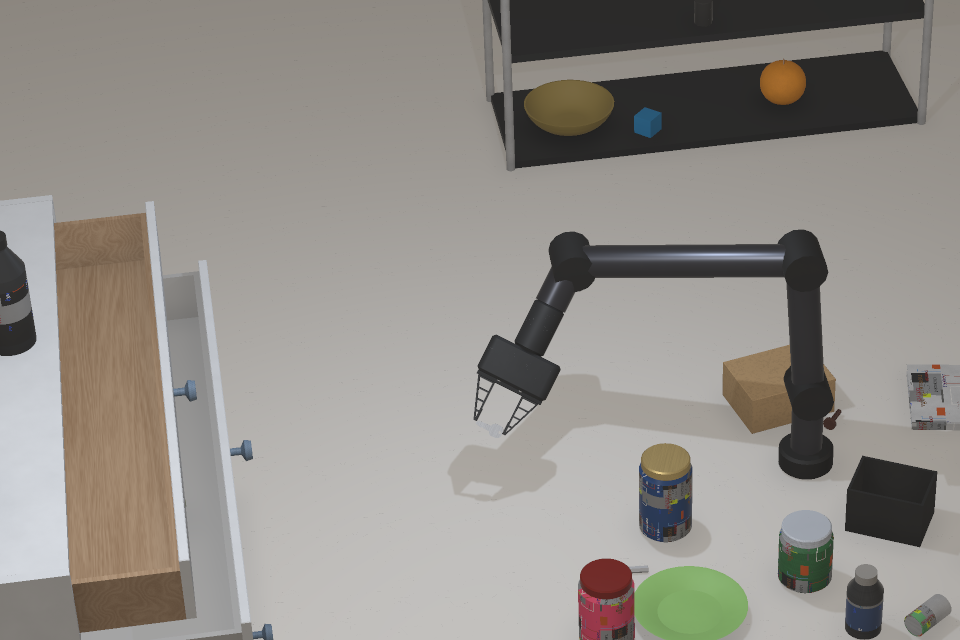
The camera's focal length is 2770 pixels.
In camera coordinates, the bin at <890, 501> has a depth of 3.9 m.
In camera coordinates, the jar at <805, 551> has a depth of 3.8 m.
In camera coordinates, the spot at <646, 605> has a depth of 3.8 m.
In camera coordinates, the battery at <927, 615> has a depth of 3.7 m.
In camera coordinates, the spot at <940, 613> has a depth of 3.8 m.
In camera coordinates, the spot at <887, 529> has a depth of 3.9 m.
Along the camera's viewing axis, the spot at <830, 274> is 4.5 m out.
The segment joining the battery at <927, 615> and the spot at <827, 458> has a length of 0.4 m.
